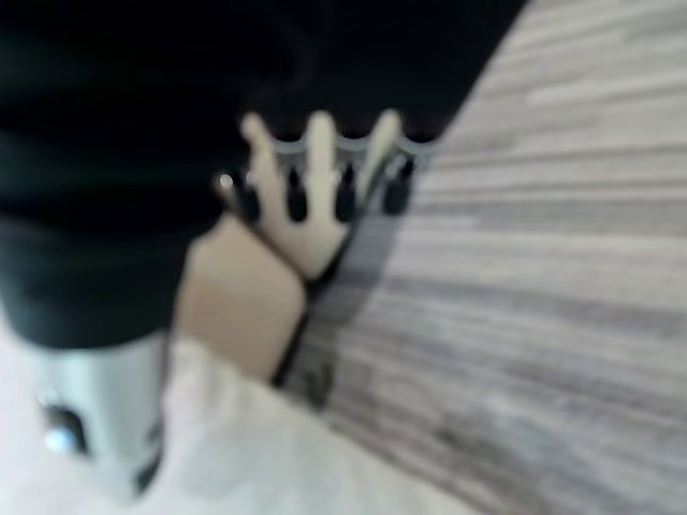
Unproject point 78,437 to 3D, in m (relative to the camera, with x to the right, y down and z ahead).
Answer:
(-0.090, 0.060, 0.123)

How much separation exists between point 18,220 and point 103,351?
0.051 m

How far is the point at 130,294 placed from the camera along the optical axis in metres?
0.098

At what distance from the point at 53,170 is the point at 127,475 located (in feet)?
0.428

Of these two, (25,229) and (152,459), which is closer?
(25,229)

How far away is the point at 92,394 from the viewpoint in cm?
11.5

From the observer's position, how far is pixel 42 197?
70 mm

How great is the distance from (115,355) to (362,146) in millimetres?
107

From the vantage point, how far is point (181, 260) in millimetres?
104

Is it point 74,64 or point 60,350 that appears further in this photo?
point 60,350

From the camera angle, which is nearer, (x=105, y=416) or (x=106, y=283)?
(x=106, y=283)

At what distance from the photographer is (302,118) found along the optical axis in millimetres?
80

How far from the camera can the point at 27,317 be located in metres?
0.094

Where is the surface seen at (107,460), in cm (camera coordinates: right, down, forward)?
(-8.5, 7.2, 13.1)

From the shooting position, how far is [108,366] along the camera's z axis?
0.111 m

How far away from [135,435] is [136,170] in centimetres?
11.0

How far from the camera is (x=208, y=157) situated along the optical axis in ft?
0.216

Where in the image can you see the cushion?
(259, 456)
